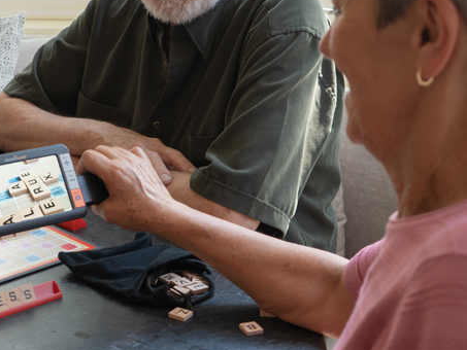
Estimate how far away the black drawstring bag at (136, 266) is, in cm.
103.2
